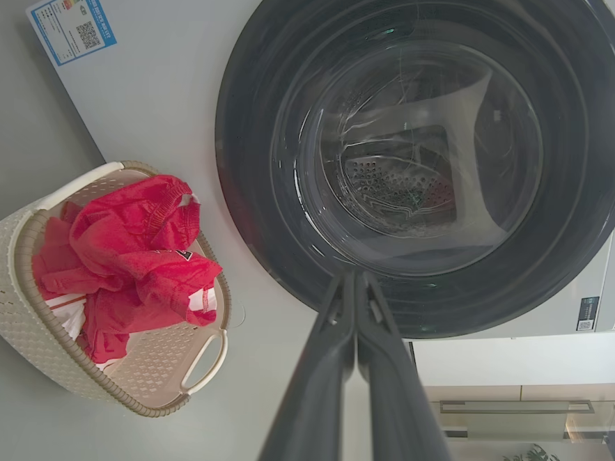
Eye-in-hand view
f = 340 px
How far is the door at (425, 157) from me, looking through this camera (mm)?
around 425 millimetres
camera to pixel (464, 305) distance pls
Report lengths in mm.
around 438 millimetres
what depth is pixel (253, 143) at
Report lengths in mm.
around 407 millimetres
Report the point-to-point distance between the door at (425, 157) and pixel (78, 340). Report lengths in mm.
around 424 millimetres
